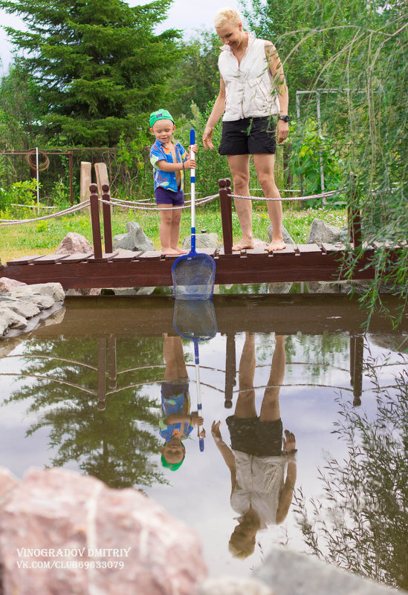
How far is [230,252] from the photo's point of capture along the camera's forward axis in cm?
658

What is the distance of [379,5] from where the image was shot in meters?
3.08

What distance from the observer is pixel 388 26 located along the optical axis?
3.10m

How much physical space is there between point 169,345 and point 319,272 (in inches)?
89.9

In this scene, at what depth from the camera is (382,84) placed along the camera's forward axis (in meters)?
3.11

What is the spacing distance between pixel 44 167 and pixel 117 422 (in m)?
13.6

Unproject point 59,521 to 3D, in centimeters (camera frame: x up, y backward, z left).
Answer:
(-50, -145, 32)

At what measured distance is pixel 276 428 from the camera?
123 inches

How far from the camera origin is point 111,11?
17766 millimetres

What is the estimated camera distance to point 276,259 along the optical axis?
6496mm

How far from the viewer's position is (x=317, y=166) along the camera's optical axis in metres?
12.3

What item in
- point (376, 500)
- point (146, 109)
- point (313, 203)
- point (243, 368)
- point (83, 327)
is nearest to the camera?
point (376, 500)

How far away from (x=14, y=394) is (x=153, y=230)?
23.7 ft

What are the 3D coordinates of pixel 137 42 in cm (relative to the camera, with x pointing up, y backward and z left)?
(712, -1812, 185)

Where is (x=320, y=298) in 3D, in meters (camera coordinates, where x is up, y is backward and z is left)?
(-0.01, -6.59, -1.19)

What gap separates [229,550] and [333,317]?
367 centimetres

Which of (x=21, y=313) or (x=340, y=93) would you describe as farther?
(x=21, y=313)

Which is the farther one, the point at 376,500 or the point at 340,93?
the point at 340,93

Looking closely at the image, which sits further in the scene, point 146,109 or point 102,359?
point 146,109

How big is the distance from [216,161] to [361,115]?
11.2m

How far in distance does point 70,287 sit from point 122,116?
13.1 metres

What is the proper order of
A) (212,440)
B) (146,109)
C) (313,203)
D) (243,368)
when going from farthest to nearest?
1. (146,109)
2. (313,203)
3. (243,368)
4. (212,440)

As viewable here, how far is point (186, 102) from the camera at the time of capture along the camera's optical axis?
3359 centimetres
